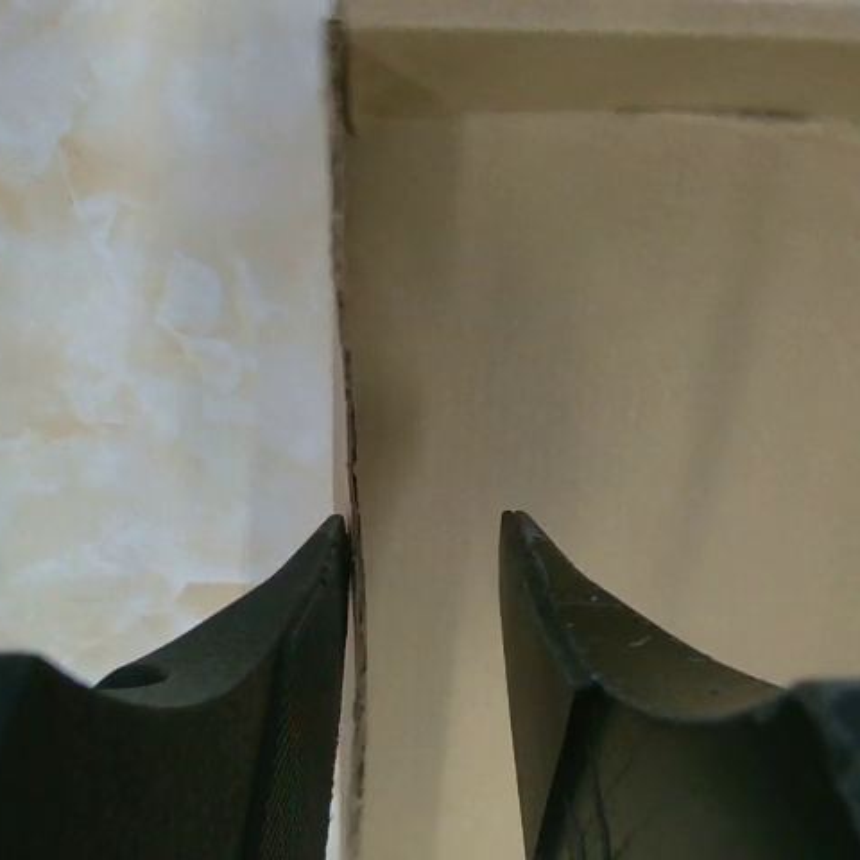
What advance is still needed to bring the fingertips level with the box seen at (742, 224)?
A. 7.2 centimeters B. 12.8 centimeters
A
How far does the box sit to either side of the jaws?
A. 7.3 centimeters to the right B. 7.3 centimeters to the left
A
